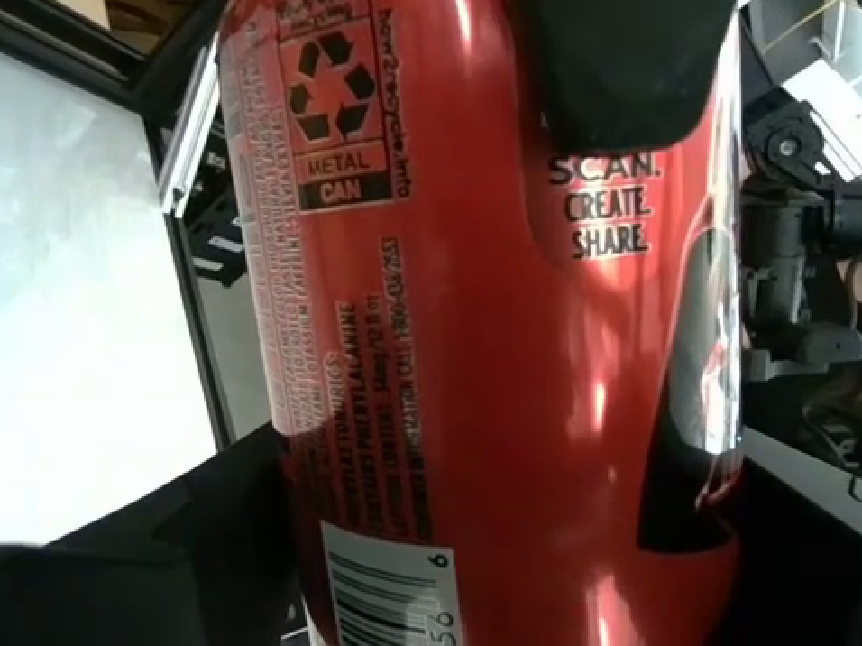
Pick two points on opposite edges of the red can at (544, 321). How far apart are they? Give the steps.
True size: about 5.5 cm
Opposite edges: (258, 321), (738, 321)
Size in the image = 738 - 258 = 480 px
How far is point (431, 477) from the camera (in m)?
0.060
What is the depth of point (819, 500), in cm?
6.7
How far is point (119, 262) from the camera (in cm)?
42.2
